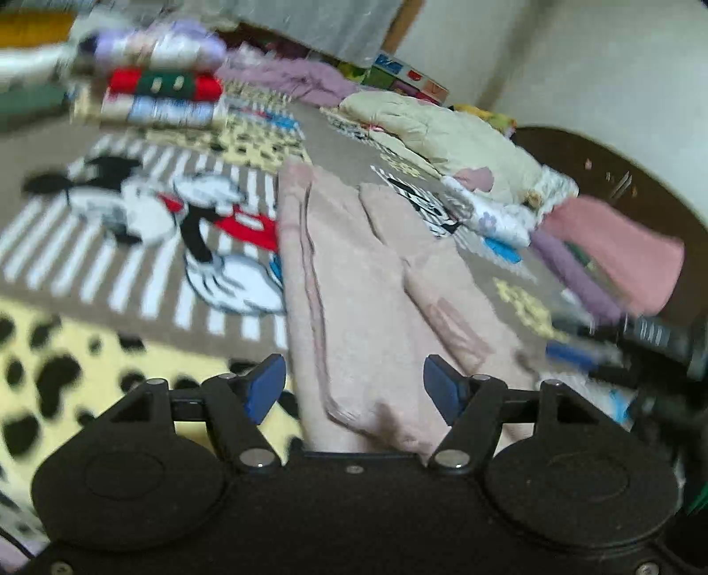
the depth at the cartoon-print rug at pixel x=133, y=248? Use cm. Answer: 20.3 centimeters
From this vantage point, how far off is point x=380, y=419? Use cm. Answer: 18.1 centimeters
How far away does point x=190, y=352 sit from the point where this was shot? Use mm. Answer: 171 millimeters
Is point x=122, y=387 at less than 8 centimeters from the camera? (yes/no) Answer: no
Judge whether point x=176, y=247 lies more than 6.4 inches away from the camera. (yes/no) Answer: yes
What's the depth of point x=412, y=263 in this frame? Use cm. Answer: 35.8 centimeters
